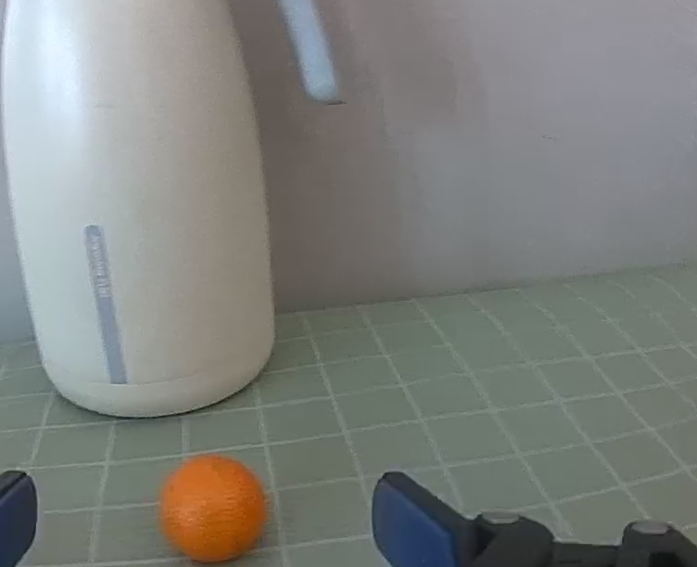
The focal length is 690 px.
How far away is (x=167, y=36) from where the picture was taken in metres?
0.276

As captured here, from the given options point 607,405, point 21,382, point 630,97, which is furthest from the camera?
point 630,97

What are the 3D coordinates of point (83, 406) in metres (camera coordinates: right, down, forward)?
(-0.130, 0.061, 0.321)

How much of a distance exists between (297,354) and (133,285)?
0.117 m

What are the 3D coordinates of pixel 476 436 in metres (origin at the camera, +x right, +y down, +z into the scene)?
(0.060, 0.068, 0.307)

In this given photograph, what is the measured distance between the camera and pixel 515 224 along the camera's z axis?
46.8cm

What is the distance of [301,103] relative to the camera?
0.412 metres

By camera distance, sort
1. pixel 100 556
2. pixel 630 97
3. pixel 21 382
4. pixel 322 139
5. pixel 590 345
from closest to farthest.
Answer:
pixel 100 556 < pixel 21 382 < pixel 590 345 < pixel 322 139 < pixel 630 97

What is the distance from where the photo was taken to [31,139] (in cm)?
28.1

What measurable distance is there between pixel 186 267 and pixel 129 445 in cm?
8.7

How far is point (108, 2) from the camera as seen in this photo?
0.263 meters

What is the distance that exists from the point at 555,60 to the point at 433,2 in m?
0.093

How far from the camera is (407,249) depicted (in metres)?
0.459

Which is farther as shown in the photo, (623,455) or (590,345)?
(590,345)

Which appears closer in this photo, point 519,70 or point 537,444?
point 537,444

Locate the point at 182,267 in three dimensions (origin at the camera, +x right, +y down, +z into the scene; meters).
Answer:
(-0.073, -0.007, 0.300)

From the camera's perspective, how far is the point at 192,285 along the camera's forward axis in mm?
306

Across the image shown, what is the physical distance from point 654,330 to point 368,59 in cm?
24.0

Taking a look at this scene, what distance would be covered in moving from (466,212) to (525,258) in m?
0.058

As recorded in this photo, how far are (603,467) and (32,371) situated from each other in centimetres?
30.9

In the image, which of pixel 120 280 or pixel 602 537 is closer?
pixel 602 537

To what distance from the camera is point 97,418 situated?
32.3 cm

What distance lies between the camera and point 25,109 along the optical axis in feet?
0.917
